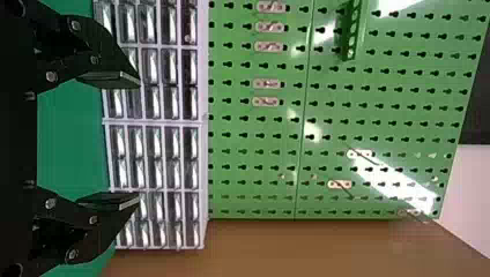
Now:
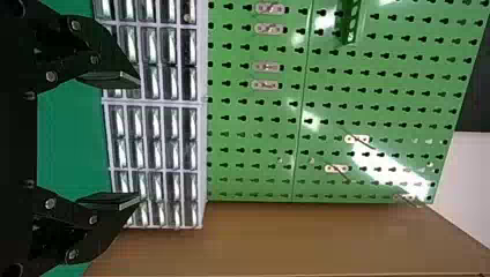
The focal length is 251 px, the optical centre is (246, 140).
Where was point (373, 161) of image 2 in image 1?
[377, 176]
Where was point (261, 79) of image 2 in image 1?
[262, 96]
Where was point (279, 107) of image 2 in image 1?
[280, 124]
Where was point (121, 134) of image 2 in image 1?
[122, 154]
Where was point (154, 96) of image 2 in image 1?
[155, 116]
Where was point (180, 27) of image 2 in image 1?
[181, 47]
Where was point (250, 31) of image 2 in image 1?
[250, 49]
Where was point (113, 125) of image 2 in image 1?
[114, 145]
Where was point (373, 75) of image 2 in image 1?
[374, 90]
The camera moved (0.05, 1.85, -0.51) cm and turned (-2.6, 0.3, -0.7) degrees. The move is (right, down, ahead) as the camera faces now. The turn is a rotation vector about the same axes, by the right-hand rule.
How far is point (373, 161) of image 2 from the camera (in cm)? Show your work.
Same point in image 1: (377, 176)
Lens distortion: small
Corrected for the turn = (377, 176) rotated by (2.6, -0.3, 0.7) degrees = (374, 166)
Parallax in y = 166 - 161 = 5 px, too small to triangulate
Estimated depth ≈ 88.5 cm
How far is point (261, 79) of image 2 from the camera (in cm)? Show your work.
Same point in image 1: (262, 96)
Lens distortion: small
Corrected for the turn = (262, 96) rotated by (2.6, -0.3, 0.7) degrees = (261, 84)
Parallax in y = 84 - 79 = 5 px, too small to triangulate
Estimated depth ≈ 78.7 cm
